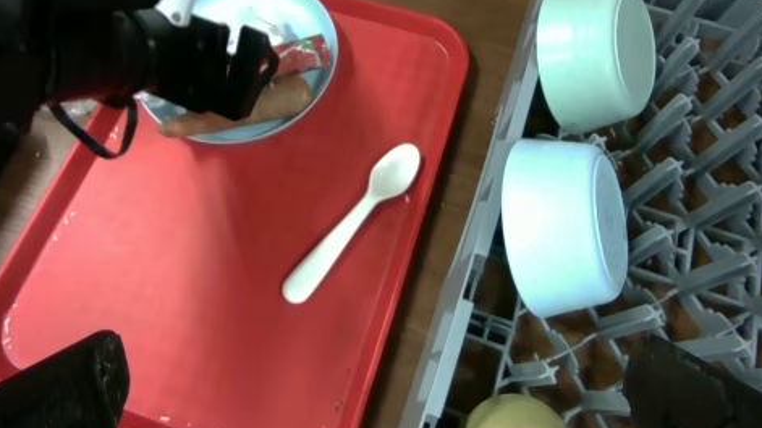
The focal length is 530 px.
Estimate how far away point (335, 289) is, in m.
0.407
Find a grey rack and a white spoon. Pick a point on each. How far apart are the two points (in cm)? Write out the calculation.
Grey rack: at (714, 267), depth: about 37.0 cm
White spoon: at (393, 173), depth: about 43.4 cm
Difference across the image: about 23.5 cm
Depth difference = 43.4 - 37.0 = 6.4 cm
Straight-line distance = sqrt(difference across the image^2 + depth difference^2) = sqrt(23.5^2 + 6.4^2) = 24.4 cm
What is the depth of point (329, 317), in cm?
39.9
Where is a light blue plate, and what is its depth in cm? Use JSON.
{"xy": [261, 0], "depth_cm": 51.1}
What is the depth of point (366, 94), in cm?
47.5
